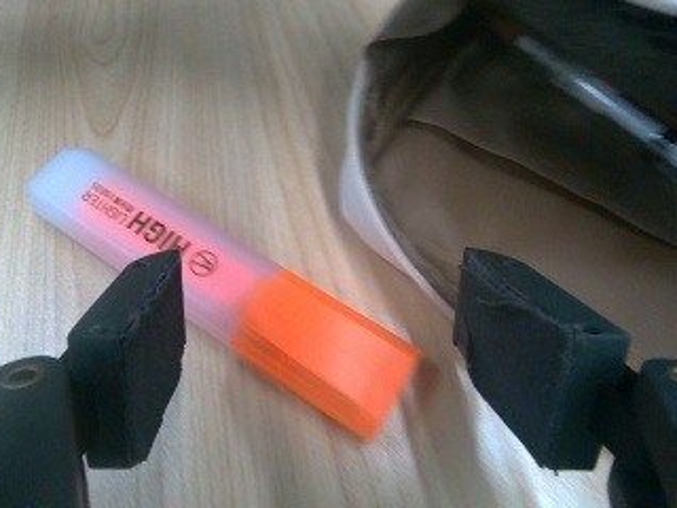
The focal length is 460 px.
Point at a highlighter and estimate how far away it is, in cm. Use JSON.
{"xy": [328, 354], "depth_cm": 10.7}
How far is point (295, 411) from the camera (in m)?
0.112
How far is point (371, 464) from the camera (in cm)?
10.5
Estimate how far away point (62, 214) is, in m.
0.133
